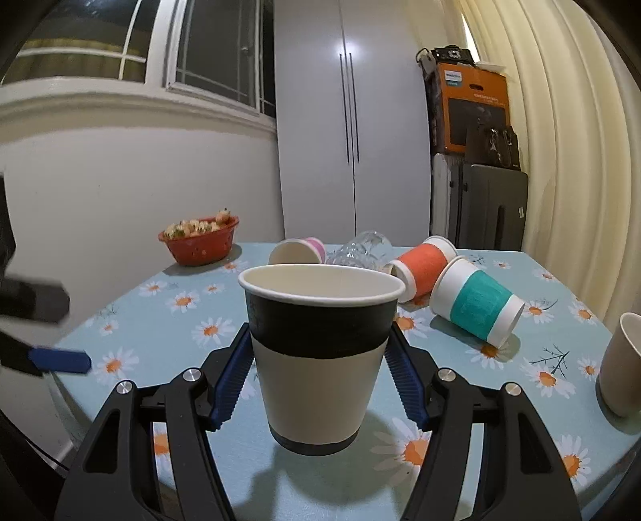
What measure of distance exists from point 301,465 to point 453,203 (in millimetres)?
1327

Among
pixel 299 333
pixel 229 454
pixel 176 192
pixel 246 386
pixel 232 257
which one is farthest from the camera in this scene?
pixel 176 192

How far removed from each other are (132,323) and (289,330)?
1.059 ft

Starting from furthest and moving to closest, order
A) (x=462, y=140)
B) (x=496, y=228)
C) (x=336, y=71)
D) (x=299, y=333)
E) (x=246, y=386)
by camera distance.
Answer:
(x=336, y=71)
(x=462, y=140)
(x=496, y=228)
(x=246, y=386)
(x=299, y=333)

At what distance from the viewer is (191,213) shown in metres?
0.870

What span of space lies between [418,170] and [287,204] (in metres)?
0.915

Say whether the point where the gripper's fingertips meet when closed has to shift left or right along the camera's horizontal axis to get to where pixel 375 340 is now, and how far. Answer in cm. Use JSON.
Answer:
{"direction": "right", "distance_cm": 2.1}

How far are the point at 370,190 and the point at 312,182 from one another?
386 mm

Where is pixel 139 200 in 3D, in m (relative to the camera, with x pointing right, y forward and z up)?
(-0.563, 0.608, 0.208)

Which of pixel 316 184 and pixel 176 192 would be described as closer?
pixel 176 192

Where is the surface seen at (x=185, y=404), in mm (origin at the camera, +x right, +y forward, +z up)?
(-40, 58, -42)

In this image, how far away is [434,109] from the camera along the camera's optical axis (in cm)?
116.5

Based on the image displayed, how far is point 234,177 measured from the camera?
114.1 cm

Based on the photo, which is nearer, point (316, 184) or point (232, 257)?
point (232, 257)

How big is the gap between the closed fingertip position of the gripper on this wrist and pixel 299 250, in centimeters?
20.5

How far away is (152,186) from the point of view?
0.654 m

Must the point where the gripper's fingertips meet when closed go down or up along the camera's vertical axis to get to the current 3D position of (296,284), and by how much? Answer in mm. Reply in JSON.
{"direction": "up", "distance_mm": 27}

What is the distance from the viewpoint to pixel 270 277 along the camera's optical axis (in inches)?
4.76

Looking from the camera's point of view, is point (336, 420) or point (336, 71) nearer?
point (336, 420)

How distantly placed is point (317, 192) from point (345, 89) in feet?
2.447

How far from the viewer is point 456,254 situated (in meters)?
0.288

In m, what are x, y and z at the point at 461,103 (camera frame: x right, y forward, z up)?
(0.770, 0.927, 0.868)

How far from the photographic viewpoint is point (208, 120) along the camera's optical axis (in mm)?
864

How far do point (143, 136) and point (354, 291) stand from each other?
0.850m

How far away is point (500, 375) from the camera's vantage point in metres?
0.161

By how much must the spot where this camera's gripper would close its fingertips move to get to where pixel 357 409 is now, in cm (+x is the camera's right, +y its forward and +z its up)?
(1.7, -3.1, -2.9)

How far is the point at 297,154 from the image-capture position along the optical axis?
1.524 metres
